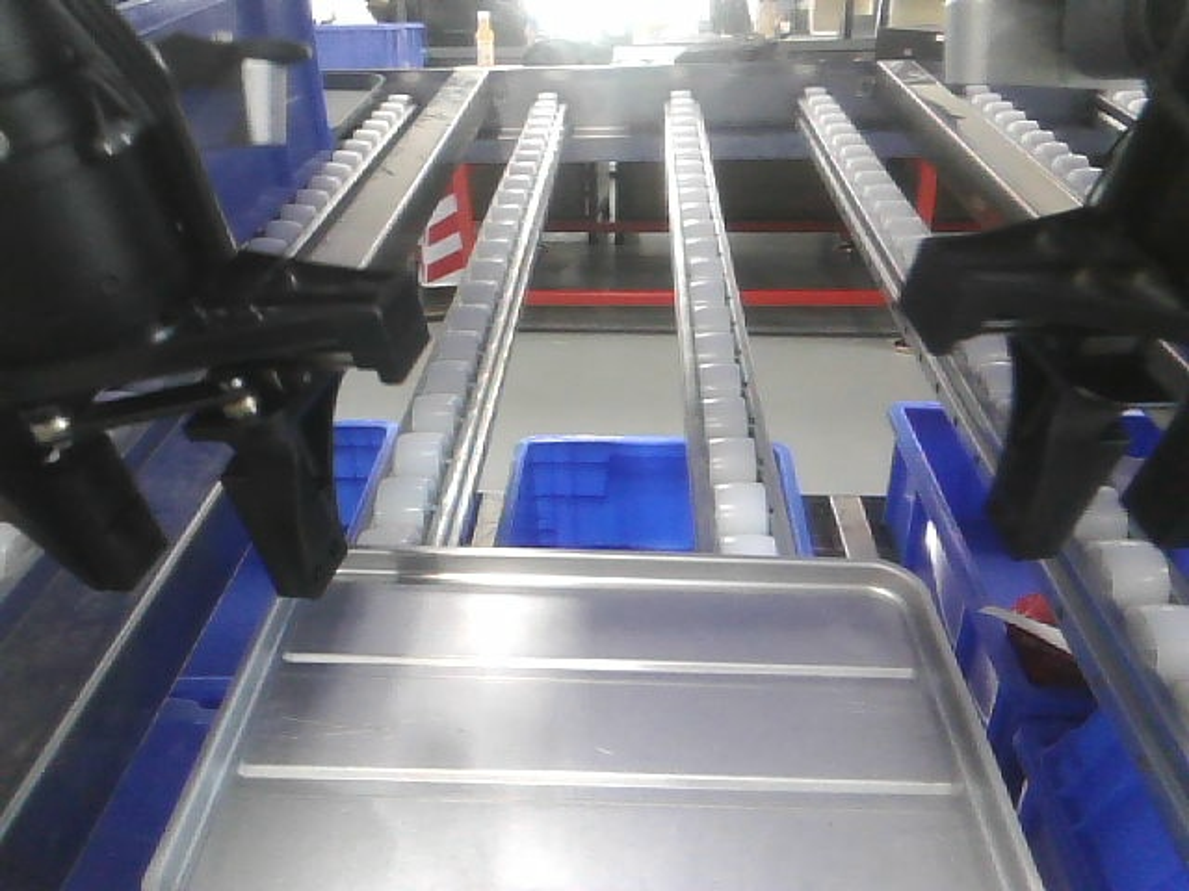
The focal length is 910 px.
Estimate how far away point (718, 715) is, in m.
0.299
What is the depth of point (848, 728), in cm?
29.4
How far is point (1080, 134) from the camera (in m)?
1.033
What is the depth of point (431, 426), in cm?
46.5
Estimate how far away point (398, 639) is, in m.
0.327
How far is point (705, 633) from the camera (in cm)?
33.0
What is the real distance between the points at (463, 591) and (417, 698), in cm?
5.4
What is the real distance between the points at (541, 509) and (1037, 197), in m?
0.665
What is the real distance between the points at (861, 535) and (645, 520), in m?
0.282
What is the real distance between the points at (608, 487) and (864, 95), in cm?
54.1
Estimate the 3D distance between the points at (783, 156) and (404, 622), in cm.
85.5
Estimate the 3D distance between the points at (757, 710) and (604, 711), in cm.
5.0
